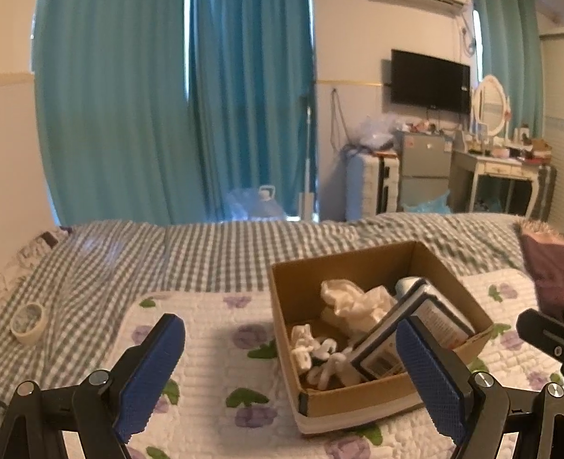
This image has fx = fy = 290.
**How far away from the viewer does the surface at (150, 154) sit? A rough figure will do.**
133cm

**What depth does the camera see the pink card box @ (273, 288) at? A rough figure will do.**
I can't tell, because I don't see any pink card box.

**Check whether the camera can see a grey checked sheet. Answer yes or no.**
yes

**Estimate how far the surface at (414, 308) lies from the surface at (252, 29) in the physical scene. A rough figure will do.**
226cm

